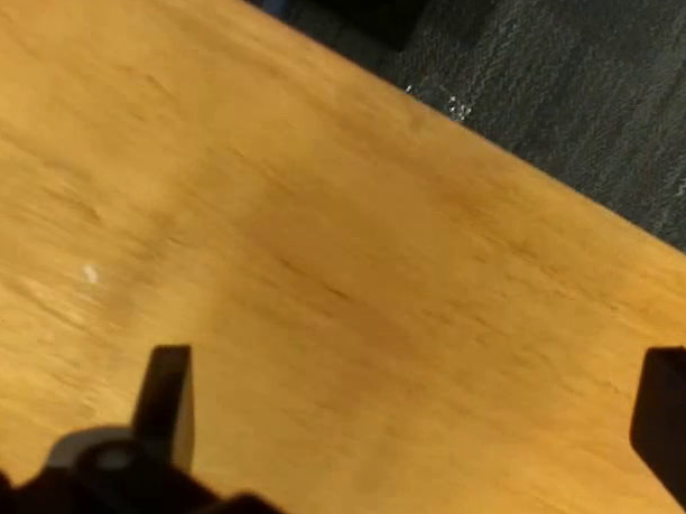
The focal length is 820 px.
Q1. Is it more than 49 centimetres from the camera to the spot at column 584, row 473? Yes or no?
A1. no

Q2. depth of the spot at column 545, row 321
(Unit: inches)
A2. Roughly 11.1 inches.

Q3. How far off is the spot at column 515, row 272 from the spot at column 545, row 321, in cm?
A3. About 2.0 centimetres.

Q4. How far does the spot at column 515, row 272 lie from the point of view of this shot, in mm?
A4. About 278 millimetres from the camera.

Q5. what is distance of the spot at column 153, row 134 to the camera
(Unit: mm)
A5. Looks like 255 millimetres.

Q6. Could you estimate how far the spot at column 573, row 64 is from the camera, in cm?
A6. Approximately 107.9 centimetres.

